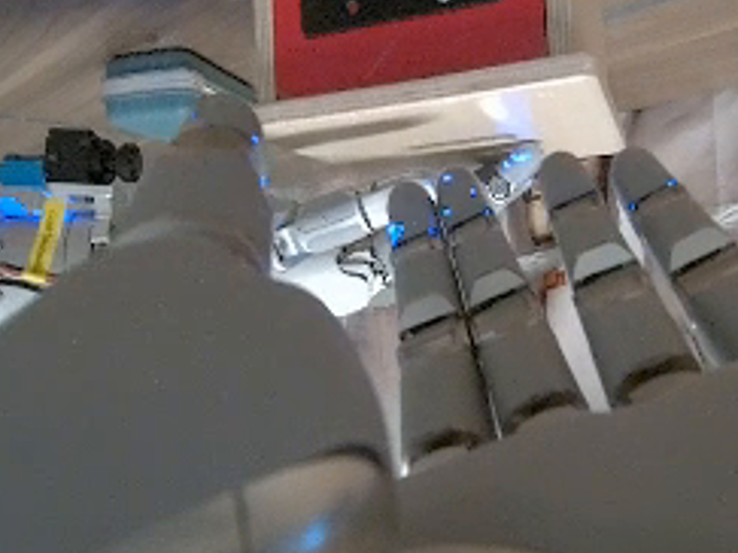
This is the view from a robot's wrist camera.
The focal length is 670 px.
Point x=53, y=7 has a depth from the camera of 44.0 cm.
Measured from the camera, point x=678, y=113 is 69.4 cm away.
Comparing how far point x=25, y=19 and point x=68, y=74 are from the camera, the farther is point x=68, y=74.
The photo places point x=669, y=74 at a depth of 61.1 cm.
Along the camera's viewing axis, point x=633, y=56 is 55.7 cm out.
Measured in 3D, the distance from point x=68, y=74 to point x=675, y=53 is 50.3 cm.
